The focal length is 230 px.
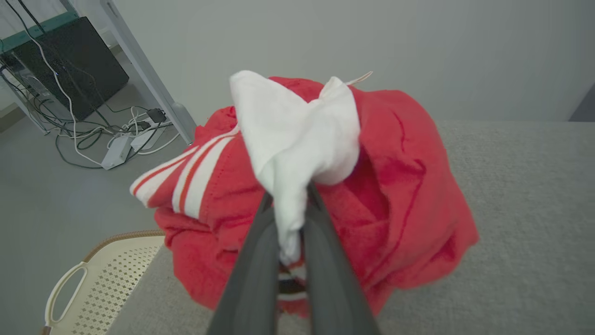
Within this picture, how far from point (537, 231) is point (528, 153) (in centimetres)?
7.4

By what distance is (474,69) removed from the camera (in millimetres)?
413

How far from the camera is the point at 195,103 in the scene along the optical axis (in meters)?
0.656

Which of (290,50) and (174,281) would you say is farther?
(290,50)

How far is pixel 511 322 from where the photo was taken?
10.3 cm

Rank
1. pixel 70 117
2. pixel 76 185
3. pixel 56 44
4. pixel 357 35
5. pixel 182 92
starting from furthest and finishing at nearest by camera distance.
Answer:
pixel 70 117 → pixel 56 44 → pixel 76 185 → pixel 182 92 → pixel 357 35

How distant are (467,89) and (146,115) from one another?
1336mm

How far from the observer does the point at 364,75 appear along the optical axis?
0.454 metres

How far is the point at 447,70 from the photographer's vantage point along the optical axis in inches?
16.81

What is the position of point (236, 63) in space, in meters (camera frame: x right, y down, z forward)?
(-0.147, -0.273, 0.531)

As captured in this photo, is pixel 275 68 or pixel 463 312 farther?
pixel 275 68

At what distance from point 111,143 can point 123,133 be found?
0.108 m

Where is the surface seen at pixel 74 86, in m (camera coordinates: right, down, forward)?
(-1.316, -0.540, 1.247)

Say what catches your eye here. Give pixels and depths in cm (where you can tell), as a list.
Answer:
- black box [69,61]: 119.1 cm
- garment [400,185]
- cream perforated basket [93,273]: 46.2 cm

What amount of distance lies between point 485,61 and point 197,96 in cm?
67.5

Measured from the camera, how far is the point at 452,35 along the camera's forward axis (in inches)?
15.13

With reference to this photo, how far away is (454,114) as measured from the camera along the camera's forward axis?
482mm

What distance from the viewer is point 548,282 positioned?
4.33 inches
